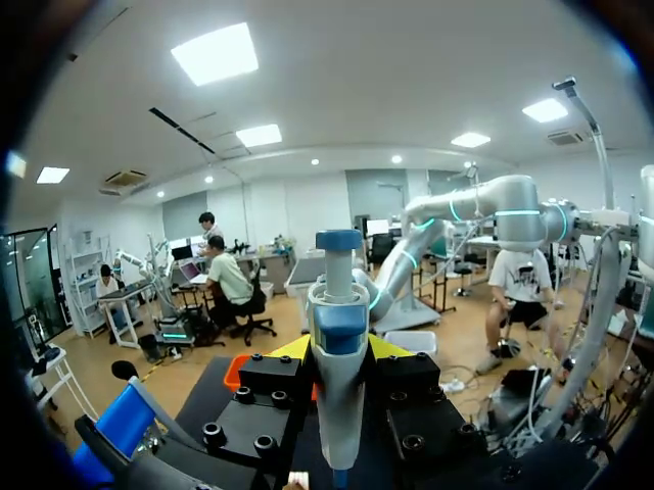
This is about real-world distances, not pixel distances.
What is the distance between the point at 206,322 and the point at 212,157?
8.807ft

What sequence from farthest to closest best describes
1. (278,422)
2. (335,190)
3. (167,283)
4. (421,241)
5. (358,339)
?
(335,190) > (167,283) > (421,241) > (358,339) > (278,422)

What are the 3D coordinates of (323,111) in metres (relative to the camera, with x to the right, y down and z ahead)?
(-0.185, -1.823, 2.306)

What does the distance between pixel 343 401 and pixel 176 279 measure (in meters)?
5.278

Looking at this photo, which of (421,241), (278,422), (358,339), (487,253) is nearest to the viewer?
(278,422)

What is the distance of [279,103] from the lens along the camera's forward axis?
193.1 centimetres

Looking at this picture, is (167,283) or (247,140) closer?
(167,283)

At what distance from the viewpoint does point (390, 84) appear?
1696mm

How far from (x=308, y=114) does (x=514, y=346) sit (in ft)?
11.494

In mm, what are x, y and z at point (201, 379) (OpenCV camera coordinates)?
(-478, 435, 560)

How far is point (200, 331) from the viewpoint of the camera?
2269 millimetres

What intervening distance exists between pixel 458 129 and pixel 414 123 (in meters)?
0.838

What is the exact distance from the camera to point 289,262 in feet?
13.442

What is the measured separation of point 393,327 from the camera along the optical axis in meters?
2.174

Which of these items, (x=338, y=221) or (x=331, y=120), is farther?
(x=338, y=221)

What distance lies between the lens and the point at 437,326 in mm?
2218

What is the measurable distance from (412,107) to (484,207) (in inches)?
101.93

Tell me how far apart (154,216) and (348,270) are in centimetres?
680.4

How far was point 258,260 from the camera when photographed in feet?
12.315

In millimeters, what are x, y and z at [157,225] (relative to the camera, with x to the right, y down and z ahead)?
(-5092, -869, 4531)

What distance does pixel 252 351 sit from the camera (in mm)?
2038

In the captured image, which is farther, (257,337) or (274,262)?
(274,262)

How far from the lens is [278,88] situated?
1.614 meters
